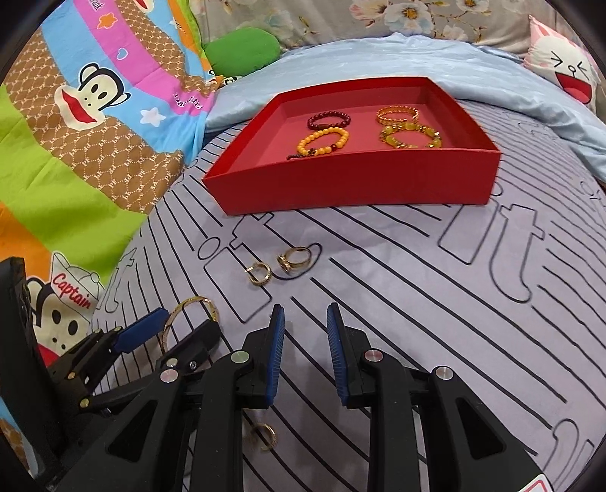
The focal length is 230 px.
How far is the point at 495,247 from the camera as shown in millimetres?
124

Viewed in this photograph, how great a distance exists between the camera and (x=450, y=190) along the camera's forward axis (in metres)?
0.143

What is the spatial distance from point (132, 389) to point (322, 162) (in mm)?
176

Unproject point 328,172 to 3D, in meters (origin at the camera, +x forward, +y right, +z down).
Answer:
(0.158, 0.017, -0.059)

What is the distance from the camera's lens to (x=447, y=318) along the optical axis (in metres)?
0.114

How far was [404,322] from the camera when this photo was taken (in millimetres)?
122

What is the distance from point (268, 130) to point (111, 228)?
301mm

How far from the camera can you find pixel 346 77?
335 millimetres

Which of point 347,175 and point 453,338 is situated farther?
point 347,175

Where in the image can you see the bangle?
[189,304]

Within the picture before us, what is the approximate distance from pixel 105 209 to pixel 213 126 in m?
0.272

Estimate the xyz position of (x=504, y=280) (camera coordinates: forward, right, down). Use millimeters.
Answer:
(110, 130, 17)

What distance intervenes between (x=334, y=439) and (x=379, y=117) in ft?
1.075

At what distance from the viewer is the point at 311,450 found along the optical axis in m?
0.093

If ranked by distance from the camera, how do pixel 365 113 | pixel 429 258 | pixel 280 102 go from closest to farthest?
1. pixel 429 258
2. pixel 365 113
3. pixel 280 102

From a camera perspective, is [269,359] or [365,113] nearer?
[269,359]

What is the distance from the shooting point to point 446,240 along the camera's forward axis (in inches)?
5.55

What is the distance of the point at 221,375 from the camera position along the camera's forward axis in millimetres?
66
